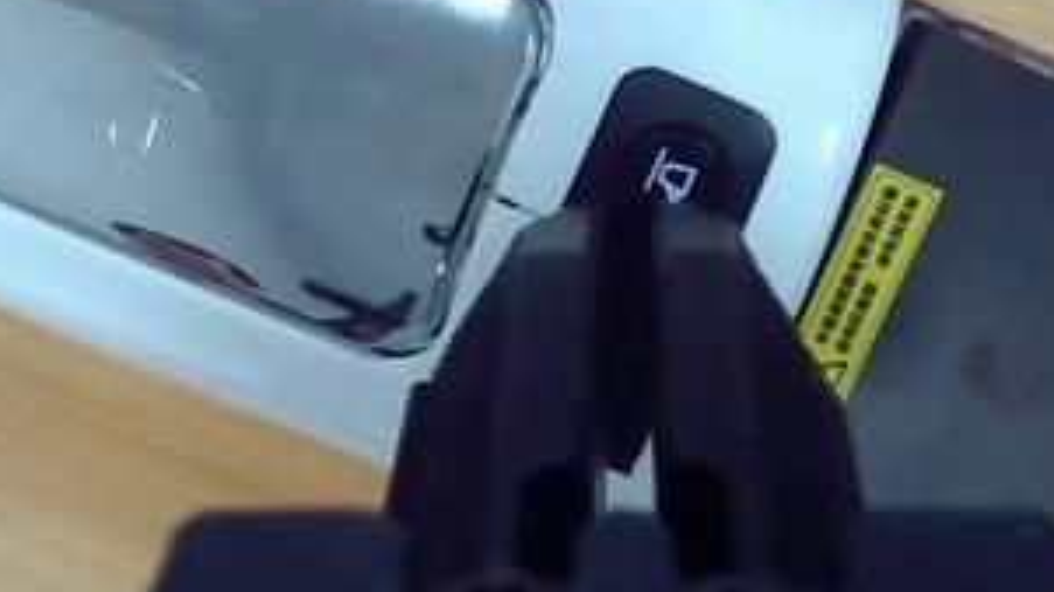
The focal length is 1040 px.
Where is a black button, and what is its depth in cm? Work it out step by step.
Pixel: (677, 141)
Opposite edges: (598, 129), (754, 192)
Size in pixels = √((754 − 598)² + (192 − 129)²) = 168 px
Actual size ≈ 2.0 cm
Distance from the camera = focal length × actual size ÷ size in pixels = 1040 × 2.0 ÷ 168 = 12.4 cm
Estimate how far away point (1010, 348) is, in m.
0.174
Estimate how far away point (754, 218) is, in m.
0.122
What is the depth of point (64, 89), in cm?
12.7
